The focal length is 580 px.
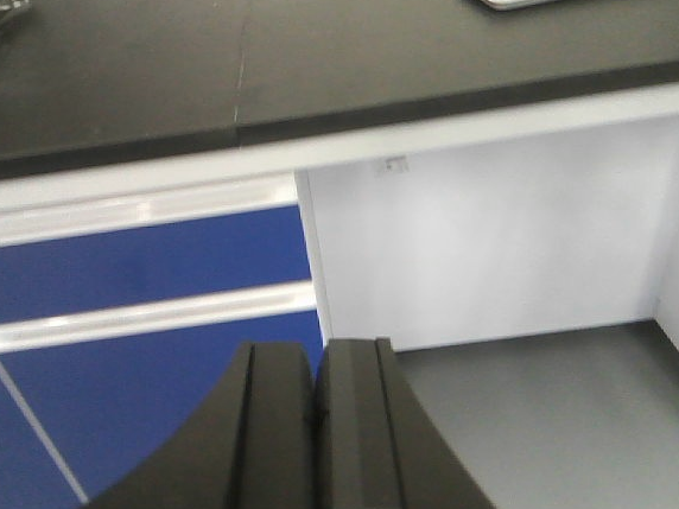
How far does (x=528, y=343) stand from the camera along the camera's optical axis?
119.9cm

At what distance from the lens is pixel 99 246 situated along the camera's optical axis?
1.980 feet

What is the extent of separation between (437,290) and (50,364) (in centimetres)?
68.9

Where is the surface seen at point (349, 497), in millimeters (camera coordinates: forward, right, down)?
(78, 1, 32)

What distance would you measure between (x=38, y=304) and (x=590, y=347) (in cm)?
98.3

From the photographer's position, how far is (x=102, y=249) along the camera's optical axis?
606 millimetres

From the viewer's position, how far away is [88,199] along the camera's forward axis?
0.57 metres

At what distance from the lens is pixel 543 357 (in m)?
1.17

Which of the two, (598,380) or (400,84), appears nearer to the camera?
(400,84)

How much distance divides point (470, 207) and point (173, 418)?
58.5 cm

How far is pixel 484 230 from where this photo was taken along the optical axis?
1.05 metres

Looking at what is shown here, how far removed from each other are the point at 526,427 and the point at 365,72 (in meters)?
0.75

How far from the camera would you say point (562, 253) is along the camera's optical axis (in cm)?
109.1

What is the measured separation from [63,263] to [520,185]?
0.72 meters

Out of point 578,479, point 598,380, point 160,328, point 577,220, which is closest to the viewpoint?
point 160,328

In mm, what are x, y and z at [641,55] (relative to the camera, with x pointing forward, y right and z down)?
(544, 275, -183)

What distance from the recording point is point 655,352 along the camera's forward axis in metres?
1.14

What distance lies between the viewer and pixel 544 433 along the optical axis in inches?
41.14

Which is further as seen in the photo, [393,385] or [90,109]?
[90,109]

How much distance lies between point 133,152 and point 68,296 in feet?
0.67

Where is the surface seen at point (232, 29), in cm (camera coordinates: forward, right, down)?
(73.6, -13.7, -28.9)

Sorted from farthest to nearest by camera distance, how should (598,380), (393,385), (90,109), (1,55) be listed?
(598,380) > (1,55) > (90,109) > (393,385)

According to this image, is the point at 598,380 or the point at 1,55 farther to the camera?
the point at 598,380
